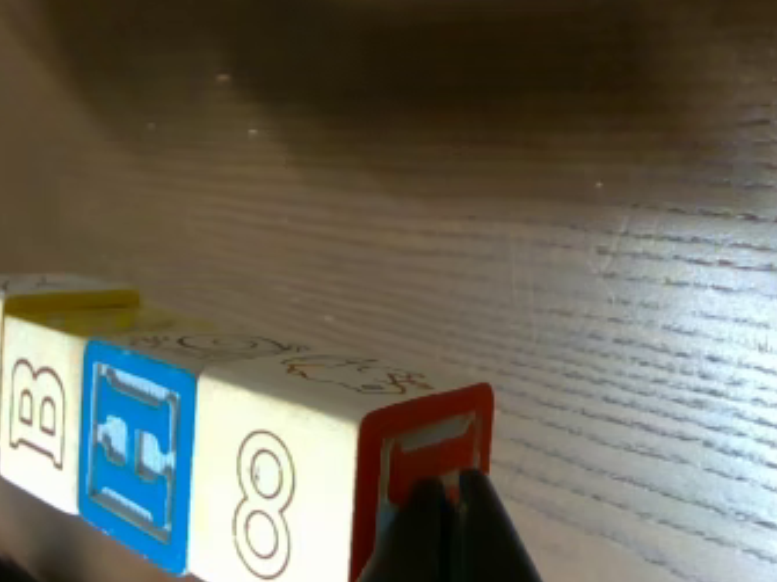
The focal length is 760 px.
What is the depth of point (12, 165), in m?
0.314
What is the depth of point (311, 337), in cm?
22.9
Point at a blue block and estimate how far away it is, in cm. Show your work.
Pixel: (140, 390)
Endpoints: (131, 548), (141, 353)
Size in pixels = √((141 - 131)² + (548 - 353)²) = 195 px
Physical size ≈ 2.9 cm
Distance = focal length × physical size / size in pixels = 760 × 2.9 / 195 = 11.3 cm
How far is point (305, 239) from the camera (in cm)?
21.6
